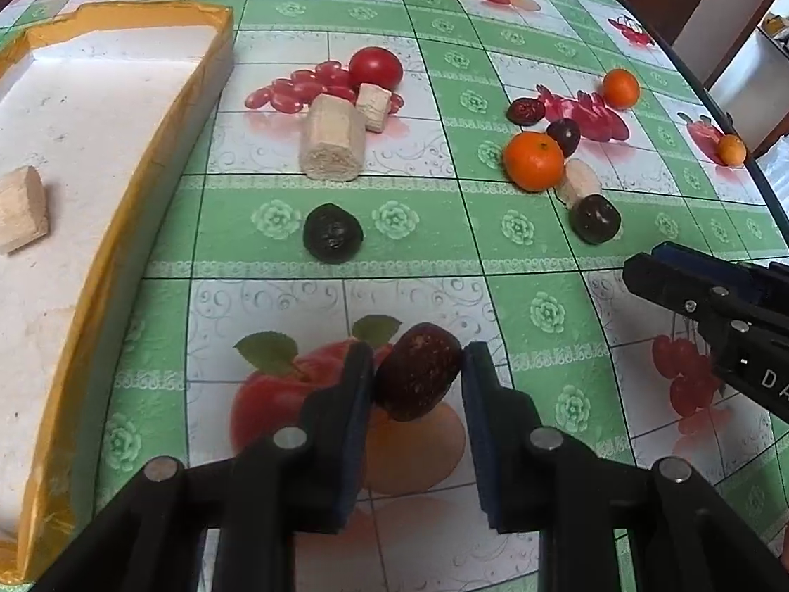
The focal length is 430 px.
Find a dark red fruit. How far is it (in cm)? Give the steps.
Position in the image: (419, 372)
Opposite edges: (386, 412), (447, 331)
Apparent size = √((447 - 386)² + (412 - 331)²) = 101 px
Physical size ≈ 2.8 cm
Distance = focal length · physical size / apparent size = 430 · 2.8 / 101 = 11.9 cm
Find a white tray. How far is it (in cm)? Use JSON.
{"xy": [71, 153], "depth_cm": 18.2}
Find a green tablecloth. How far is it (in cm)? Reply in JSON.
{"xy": [563, 252], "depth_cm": 22.7}
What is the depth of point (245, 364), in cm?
15.5
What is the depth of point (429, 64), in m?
0.290
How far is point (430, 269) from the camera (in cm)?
20.1
